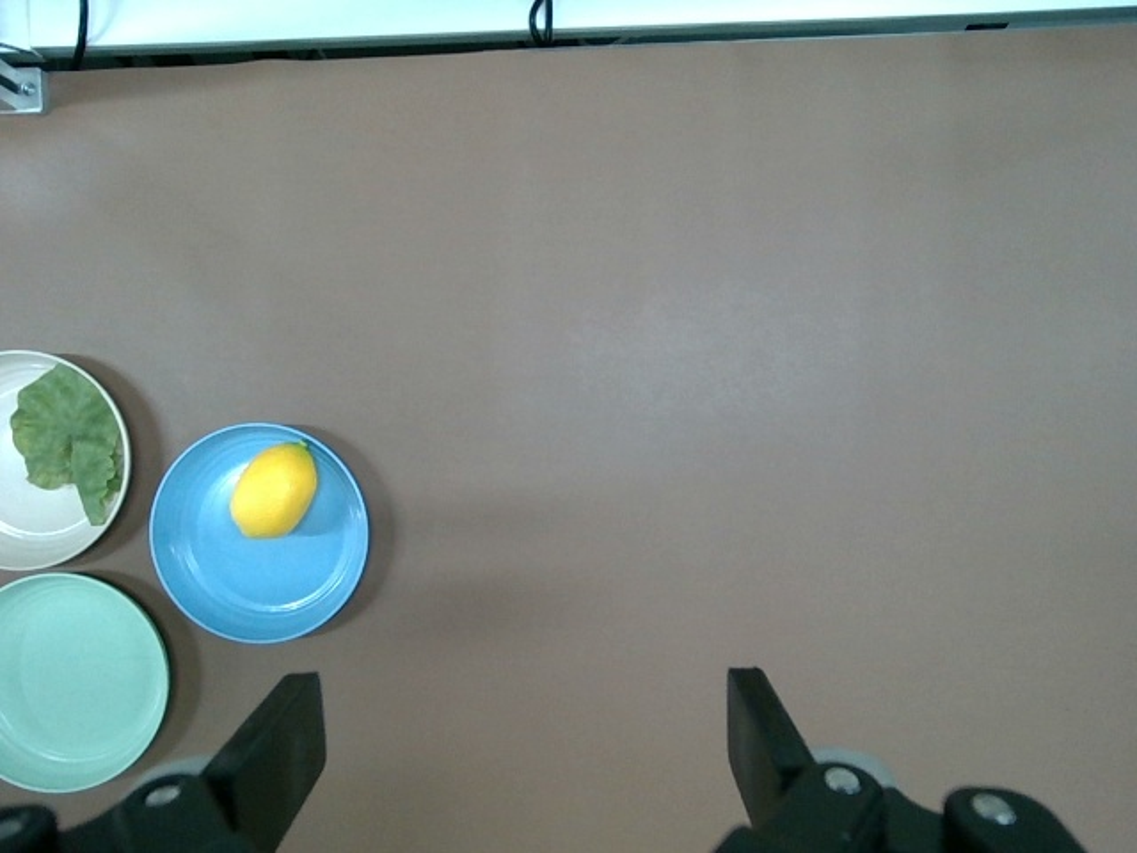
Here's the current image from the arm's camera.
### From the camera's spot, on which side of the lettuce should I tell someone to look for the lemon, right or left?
Right.

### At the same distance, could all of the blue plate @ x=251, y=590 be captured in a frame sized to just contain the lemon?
No.

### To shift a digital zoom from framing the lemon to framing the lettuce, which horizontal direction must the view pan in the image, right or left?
Left.

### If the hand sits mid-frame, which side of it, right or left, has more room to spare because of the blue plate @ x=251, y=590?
Right.

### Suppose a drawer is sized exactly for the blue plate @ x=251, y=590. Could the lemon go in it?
Yes.

